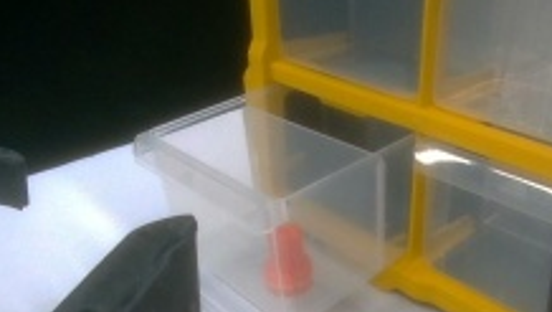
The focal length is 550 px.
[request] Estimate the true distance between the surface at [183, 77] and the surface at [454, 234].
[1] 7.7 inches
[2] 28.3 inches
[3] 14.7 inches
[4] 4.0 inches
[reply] [3] 14.7 inches
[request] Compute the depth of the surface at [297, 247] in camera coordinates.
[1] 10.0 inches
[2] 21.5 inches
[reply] [1] 10.0 inches
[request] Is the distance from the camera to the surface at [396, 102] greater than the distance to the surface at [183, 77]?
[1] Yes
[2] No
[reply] [2] No
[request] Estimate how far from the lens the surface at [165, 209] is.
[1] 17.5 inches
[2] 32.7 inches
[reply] [1] 17.5 inches
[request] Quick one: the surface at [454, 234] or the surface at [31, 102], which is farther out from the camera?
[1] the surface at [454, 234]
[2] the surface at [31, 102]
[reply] [2] the surface at [31, 102]
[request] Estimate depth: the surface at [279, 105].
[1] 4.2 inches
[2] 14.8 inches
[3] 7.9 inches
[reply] [2] 14.8 inches
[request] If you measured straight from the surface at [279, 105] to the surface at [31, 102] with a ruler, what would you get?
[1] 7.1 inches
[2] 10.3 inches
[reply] [2] 10.3 inches
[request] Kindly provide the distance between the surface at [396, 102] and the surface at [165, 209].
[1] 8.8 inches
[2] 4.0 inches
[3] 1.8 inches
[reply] [1] 8.8 inches
